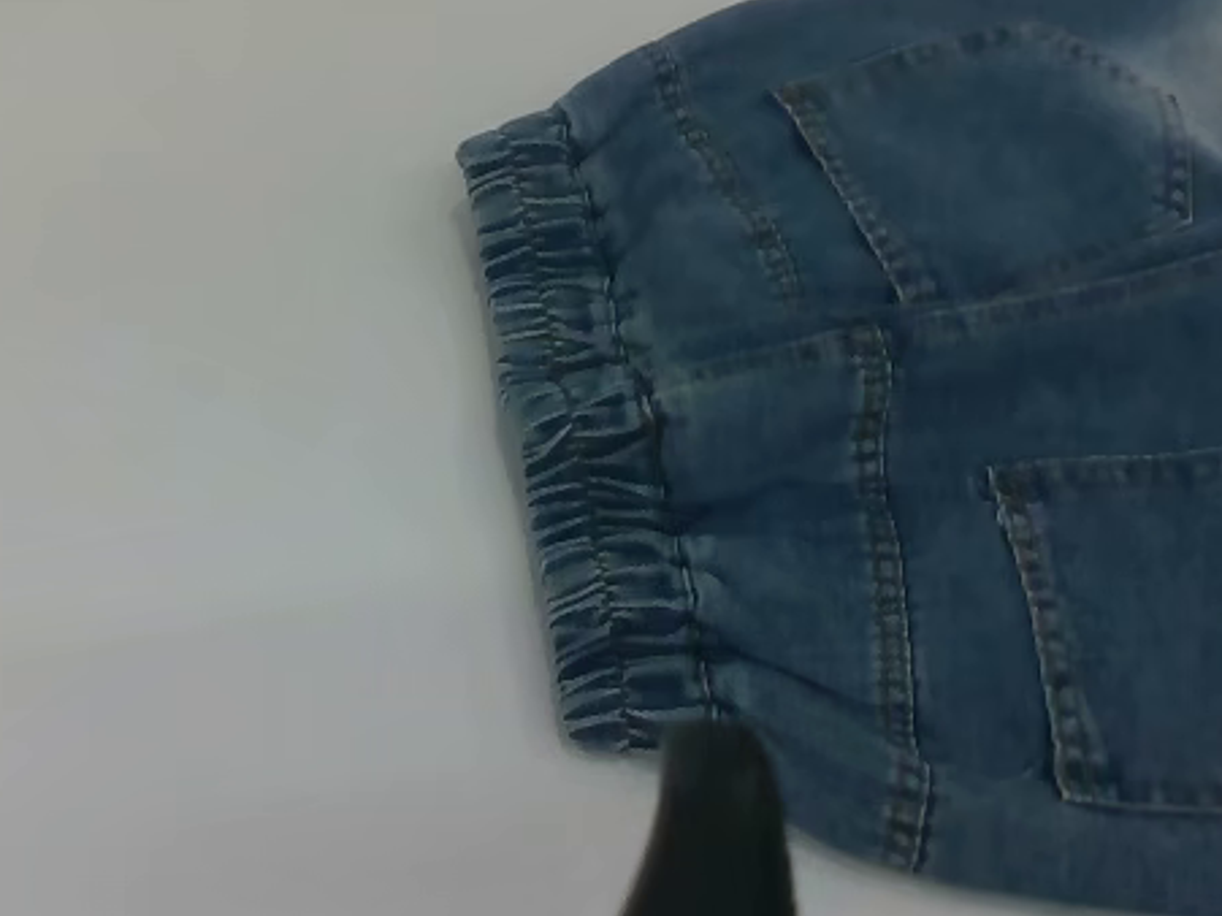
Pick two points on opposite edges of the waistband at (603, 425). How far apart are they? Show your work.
Actual size ≈ 4.3 cm
Edges: (518, 442), (651, 417)
Size in pixels = sqrt((651 - 518)^2 + (442 - 417)^2) = 135 px
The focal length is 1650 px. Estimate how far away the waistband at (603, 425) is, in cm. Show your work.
Distance from the camera = focal length * actual size / size in pixels = 1650 * 4.3 / 135 = 52.6 cm
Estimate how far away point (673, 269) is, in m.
0.561
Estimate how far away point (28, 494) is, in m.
0.531
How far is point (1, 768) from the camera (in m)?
0.477
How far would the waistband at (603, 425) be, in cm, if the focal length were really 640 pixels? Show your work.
Distance from the camera = focal length * actual size / size in pixels = 640 * 4.3 / 135 = 20.4 cm
